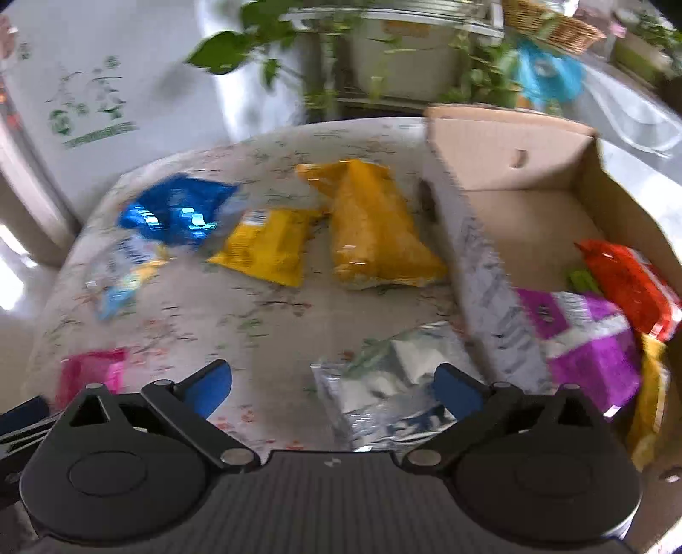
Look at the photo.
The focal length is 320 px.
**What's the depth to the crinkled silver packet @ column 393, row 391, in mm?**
145 millimeters from the camera.

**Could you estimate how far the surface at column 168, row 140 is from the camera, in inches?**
Estimated at 13.8 inches.

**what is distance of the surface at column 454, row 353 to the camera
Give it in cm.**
The camera is 15.7 centimeters from the surface at column 454, row 353.

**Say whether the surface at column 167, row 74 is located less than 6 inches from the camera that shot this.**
No

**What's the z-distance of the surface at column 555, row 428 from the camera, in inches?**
It's roughly 2.2 inches from the lens.

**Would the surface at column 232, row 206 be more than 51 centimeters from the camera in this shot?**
No

